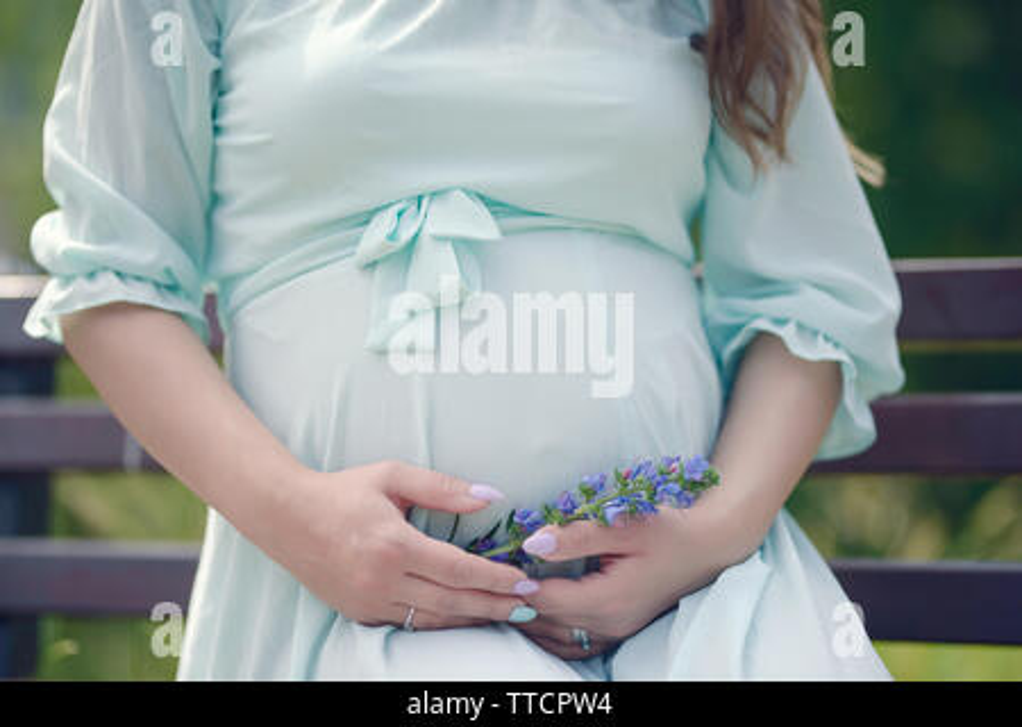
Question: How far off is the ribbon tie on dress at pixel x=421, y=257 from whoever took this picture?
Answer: approximately 103.3 centimetres

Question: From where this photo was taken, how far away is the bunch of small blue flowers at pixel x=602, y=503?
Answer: approximately 99.5 centimetres

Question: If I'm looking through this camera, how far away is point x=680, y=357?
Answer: approximately 110.1 centimetres

